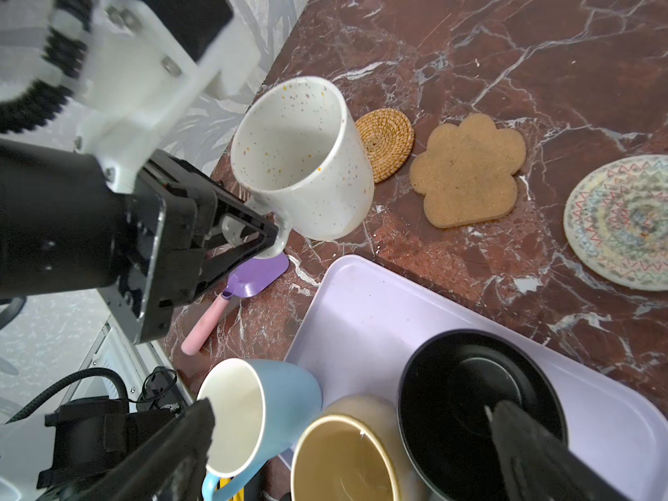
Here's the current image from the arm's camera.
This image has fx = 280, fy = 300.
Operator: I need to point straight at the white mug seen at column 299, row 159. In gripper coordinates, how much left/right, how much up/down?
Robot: The alignment correction needed for the white mug seen at column 299, row 159 in the gripper's own frame is 4.2 centimetres to the left and 4.2 centimetres up.
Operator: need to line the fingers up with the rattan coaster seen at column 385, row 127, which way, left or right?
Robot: In this image, the rattan coaster seen at column 385, row 127 sits on the gripper's right.
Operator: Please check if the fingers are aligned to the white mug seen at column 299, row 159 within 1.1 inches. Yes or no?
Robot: No.
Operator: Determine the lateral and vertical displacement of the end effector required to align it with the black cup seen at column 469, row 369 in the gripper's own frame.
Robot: The sideways and vertical offset from the gripper's axis to the black cup seen at column 469, row 369 is 10.8 centimetres to the right and 11.1 centimetres down.
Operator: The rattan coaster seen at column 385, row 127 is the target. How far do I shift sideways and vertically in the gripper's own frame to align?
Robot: To center the rattan coaster seen at column 385, row 127 on the tool axis, the gripper moves 5.4 centimetres to the right and 5.6 centimetres up.
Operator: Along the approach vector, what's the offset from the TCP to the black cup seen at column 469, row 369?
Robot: The gripper's remaining advance to be level with the black cup seen at column 469, row 369 is 11.6 centimetres.
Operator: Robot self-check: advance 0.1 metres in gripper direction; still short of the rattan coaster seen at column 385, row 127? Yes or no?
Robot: Yes.
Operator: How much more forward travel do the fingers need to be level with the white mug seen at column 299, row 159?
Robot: Depth-wise, along the approach, the white mug seen at column 299, row 159 lies in front of the fingers by 20.6 centimetres.
